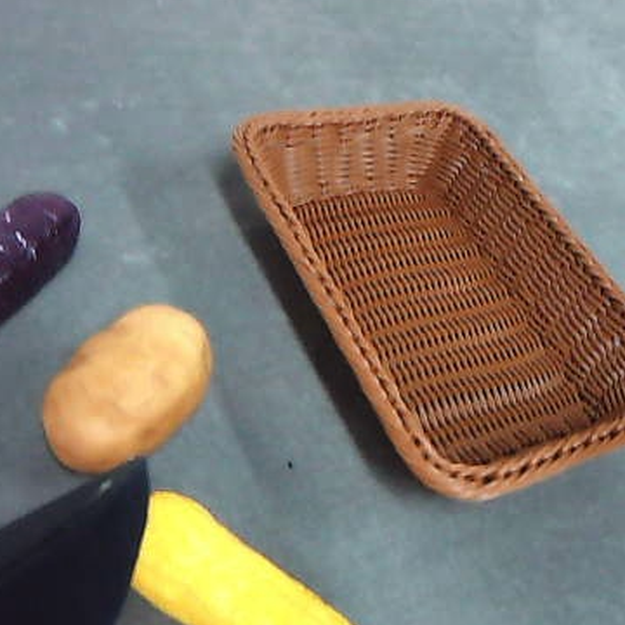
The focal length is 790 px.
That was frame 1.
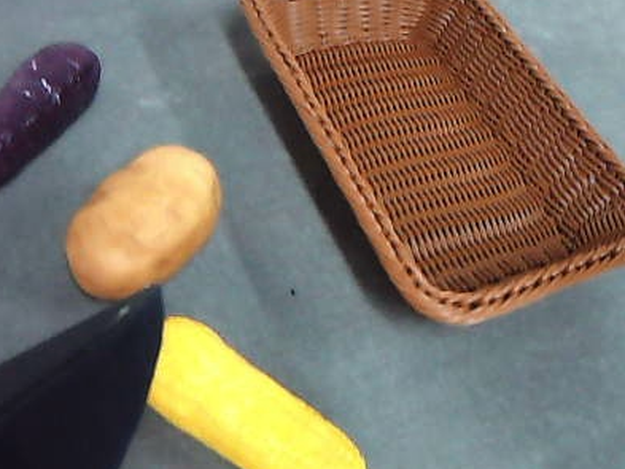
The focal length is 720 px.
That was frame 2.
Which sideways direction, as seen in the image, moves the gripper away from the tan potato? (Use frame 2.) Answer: right
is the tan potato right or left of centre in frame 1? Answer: left
